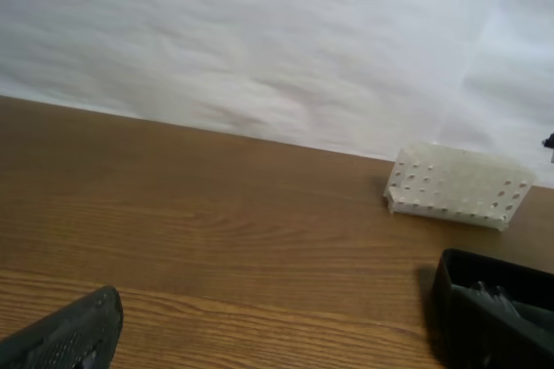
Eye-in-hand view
[request] Determine whether the white perforated plastic rack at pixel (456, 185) is positioned to the right of the gripper in the frame.
(A) Yes
(B) No
[reply] A
[request] how much further does the gripper need to advance to be level with the white perforated plastic rack
(A) 35.7 cm
(B) 22.5 cm
(C) 14.1 cm
[reply] A
